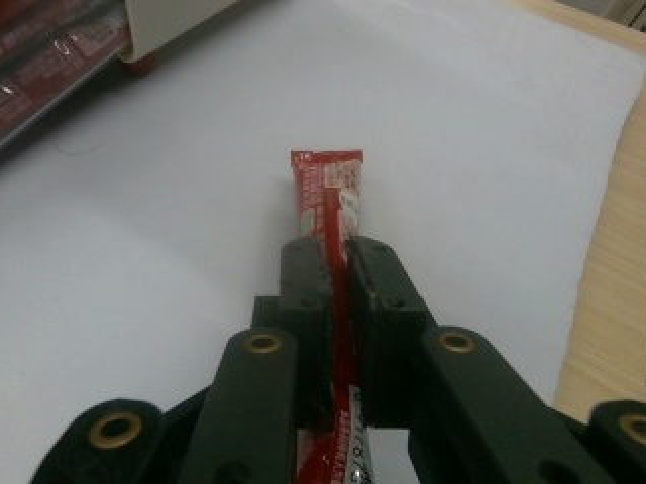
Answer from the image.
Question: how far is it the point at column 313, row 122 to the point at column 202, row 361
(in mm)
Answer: About 123 millimeters

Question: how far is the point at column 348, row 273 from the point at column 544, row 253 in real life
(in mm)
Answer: About 116 millimeters

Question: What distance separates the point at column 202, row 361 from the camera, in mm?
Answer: About 131 millimeters

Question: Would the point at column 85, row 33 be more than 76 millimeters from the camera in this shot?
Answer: Yep

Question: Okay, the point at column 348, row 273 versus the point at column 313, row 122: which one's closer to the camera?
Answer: The point at column 348, row 273

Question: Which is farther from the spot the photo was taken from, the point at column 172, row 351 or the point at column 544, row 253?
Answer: The point at column 544, row 253

